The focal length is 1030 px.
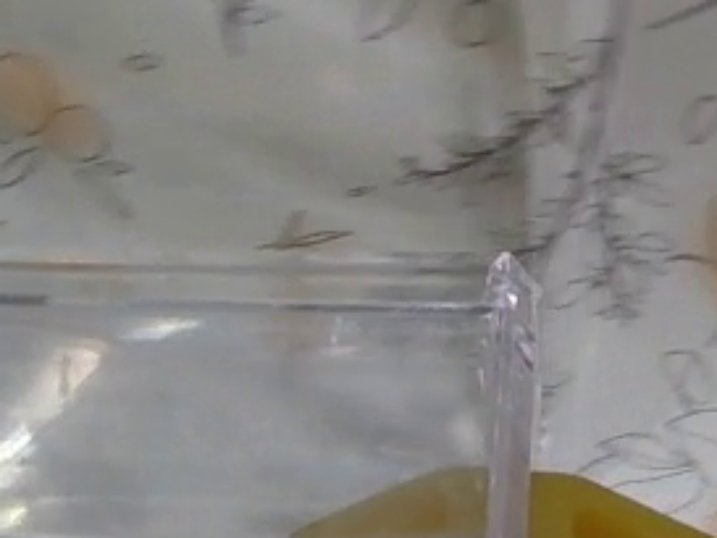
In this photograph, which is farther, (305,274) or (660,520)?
(305,274)

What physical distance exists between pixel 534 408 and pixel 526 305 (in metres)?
0.018

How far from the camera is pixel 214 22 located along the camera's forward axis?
135 millimetres

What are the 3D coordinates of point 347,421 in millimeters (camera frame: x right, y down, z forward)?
(-1, 22, 159)

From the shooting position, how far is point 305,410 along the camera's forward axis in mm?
159

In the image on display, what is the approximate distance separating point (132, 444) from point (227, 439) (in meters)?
0.014

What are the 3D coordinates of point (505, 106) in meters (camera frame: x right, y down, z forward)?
(0.019, -0.021, 0.129)

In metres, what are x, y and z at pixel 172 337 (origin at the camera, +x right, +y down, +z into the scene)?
(-0.027, 0.010, 0.161)

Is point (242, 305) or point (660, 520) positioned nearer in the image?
point (660, 520)

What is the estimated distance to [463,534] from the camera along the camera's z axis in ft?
0.271

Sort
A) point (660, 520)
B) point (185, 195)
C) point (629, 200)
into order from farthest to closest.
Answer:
point (185, 195) > point (629, 200) > point (660, 520)

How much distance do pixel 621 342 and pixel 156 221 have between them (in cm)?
7.0

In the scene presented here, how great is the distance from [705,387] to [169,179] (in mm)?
82

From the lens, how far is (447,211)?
0.140 metres

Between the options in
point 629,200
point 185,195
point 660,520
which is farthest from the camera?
point 185,195

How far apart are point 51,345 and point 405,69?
7.1 cm

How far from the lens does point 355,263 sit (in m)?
0.150

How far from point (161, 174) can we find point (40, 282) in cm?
2.9

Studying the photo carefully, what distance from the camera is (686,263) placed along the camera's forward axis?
0.436ft

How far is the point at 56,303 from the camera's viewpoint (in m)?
0.164

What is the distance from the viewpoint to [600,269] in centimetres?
13.8

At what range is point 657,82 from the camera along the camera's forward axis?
120mm
